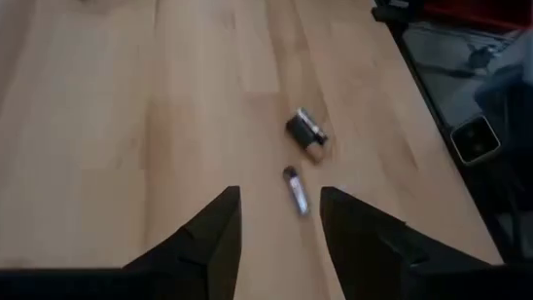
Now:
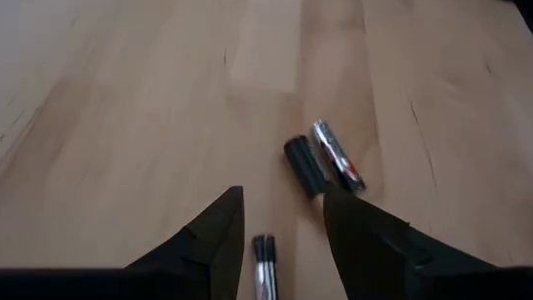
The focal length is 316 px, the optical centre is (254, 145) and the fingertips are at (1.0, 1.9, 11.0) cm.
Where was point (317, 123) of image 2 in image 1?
[299, 108]
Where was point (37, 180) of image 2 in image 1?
[167, 161]
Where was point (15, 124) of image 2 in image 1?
[138, 130]
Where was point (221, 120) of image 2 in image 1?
[247, 114]
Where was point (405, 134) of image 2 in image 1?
[341, 110]
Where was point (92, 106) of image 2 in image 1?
[176, 114]
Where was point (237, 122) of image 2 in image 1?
[256, 114]
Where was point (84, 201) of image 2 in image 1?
[196, 169]
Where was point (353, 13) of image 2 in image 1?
[300, 38]
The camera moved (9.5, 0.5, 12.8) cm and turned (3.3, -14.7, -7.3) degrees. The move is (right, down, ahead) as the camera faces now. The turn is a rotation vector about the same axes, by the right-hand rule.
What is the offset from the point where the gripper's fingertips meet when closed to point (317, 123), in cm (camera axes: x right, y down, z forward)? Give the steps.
Same point in image 1: (299, 108)
Lens distortion: small
Corrected for the turn = (299, 108) rotated by (-3.3, 14.7, 7.3) degrees = (390, 136)
Parallax in x = 390 − 317 = 73 px
Pixels from centre = 390 − 254 = 136 px
Depth = (focal length × move right − pixels from centre × move ahead) ÷ parallax = (316 × 9.5 − 136 × 12.8) ÷ 73 = (3002 − 1740.8) ÷ 73 = 1261.2 ÷ 73 = 17.3 cm
Right of the camera = (x − centre x) × depth ÷ focal length = (317 − 254) × 17.3 ÷ 316 = 3.4 cm
Down from the camera = (y − centre y) × depth ÷ focal length = (123 − 145) × 17.3 ÷ 316 = -1.2 cm
From the fingertips = (right, down, depth) − fingertips = (3.4, -1.2, 17.3) − (1.0, 1.9, 11.0) = (2.4, -3.1, 6.3) cm
If I closed now, would that point be between the fingertips? no
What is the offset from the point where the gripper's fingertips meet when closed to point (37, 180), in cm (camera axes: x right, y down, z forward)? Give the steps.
Same point in image 1: (167, 161)
Lens distortion: small
Corrected for the turn = (167, 161) rotated by (-3.3, 14.7, 7.3) degrees = (247, 173)
Parallax in x = 247 − 37 = 210 px
Pixels from centre = 247 − 254 = -7 px
Depth = (focal length × move right − pixels from centre × move ahead) ÷ parallax = (316 × 9.5 − (-7) × 12.8) ÷ 210 = (3002 − (-89.6)) ÷ 210 = 3091.6 ÷ 210 = 14.7 cm
Right of the camera = (x − centre x) × depth ÷ focal length = (37 − 254) × 14.7 ÷ 316 = -10.1 cm
Down from the camera = (y − centre y) × depth ÷ focal length = (180 − 145) × 14.7 ÷ 316 = 1.6 cm
From the fingertips = (right, down, depth) − fingertips = (-10.1, 1.6, 14.7) − (1.0, 1.9, 11.0) = (-11.1, -0.3, 3.7) cm
If I closed now, would that point be between the fingertips? no
